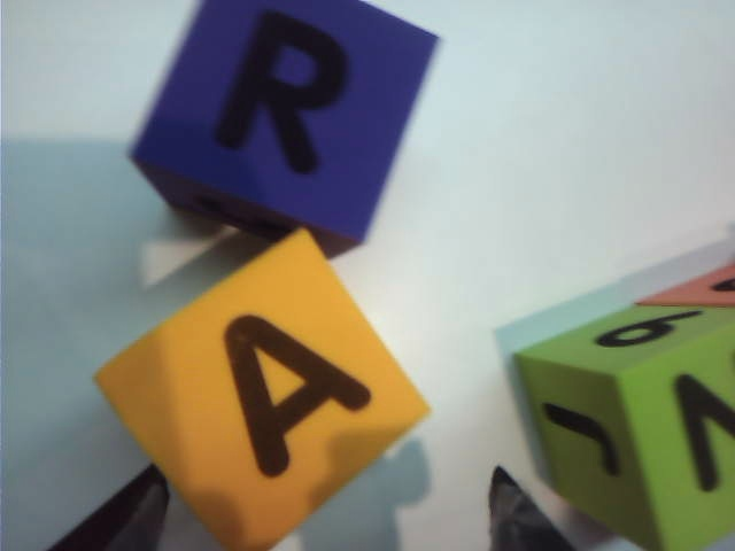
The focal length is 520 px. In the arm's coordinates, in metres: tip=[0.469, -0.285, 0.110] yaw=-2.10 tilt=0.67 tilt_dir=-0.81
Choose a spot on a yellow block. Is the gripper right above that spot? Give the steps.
Yellow block: at (261, 389)
Going straight down, the gripper lands at: (325, 483)
Gap right in the image ≈ -0.012 m
Gap up in the image ≈ 0.017 m
Image right, in the arm's axes = (cos(yaw), sin(yaw)) = (cos(-2.10), sin(-2.10)) = (-0.505, -0.863)
Image up, in the arm's axes = (-sin(yaw), cos(yaw)) = (0.863, -0.505)
Move = gap right · image right + gap up · image up = -0.012 · (-0.505, -0.863) + 0.017 · (0.863, -0.505) = (0.021, 0.002) m
New position = tip + move = (0.469, -0.285) + (0.021, 0.002) = (0.490, -0.283) m
Length of the move = √(0.021² + 0.002²) = 0.021 m
Lined up (within 0.02 m)? 0.021 ≥ 0.02, so no
